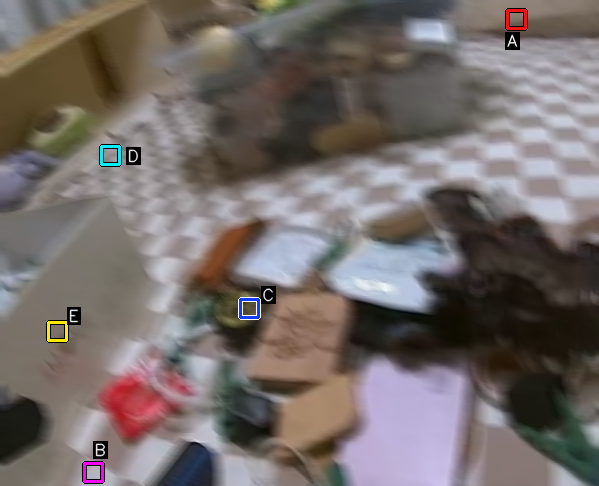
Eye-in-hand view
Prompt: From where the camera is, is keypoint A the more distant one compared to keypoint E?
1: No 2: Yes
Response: 2

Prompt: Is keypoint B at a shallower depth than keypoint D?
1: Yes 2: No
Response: 1

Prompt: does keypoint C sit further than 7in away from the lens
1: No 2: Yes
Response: 2

